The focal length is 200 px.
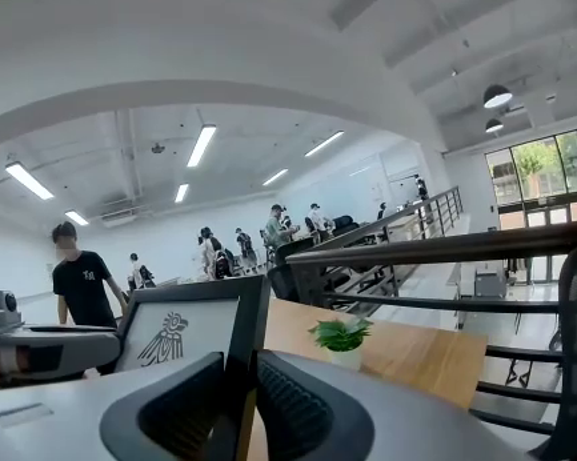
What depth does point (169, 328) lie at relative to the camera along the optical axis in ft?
0.386

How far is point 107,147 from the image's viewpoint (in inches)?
94.08

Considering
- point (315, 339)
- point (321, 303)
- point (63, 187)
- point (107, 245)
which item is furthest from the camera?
point (107, 245)

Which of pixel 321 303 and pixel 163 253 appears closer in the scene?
pixel 321 303

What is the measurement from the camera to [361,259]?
2.917ft

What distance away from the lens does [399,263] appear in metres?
0.767

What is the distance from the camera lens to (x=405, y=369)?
451mm

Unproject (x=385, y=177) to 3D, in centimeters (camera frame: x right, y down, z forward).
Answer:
(254.6, -138.1, 517.0)

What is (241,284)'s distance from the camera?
0.392ft

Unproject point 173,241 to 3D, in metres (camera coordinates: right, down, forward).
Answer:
(-3.329, 0.280, 5.254)

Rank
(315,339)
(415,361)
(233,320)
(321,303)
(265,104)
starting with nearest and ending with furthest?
1. (233,320)
2. (415,361)
3. (315,339)
4. (321,303)
5. (265,104)

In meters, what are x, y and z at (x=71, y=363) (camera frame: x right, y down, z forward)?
(-0.153, 0.094, 0.073)

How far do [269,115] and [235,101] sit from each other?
127.80 inches

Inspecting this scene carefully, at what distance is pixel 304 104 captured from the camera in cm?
167.7

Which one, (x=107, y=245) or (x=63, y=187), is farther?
(x=107, y=245)

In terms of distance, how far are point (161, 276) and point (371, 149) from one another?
6.790 meters

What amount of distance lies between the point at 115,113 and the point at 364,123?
335.3 centimetres

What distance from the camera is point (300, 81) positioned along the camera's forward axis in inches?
59.90

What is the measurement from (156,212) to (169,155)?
205.9cm

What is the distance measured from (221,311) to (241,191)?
21.370 ft

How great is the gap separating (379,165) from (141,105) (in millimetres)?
5483

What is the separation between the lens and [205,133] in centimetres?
261.5
